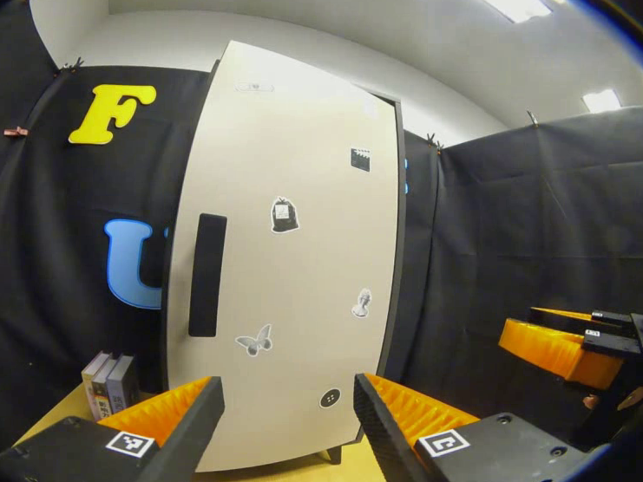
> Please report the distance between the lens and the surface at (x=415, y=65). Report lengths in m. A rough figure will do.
About 1.80 metres
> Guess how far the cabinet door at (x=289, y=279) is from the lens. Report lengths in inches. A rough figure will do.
About 16 inches
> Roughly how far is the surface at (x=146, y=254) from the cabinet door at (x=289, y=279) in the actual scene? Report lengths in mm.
About 570 millimetres
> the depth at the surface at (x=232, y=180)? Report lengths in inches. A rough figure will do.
About 15 inches
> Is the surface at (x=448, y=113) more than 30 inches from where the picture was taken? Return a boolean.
True
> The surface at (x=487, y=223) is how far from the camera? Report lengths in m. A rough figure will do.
About 1.12 metres
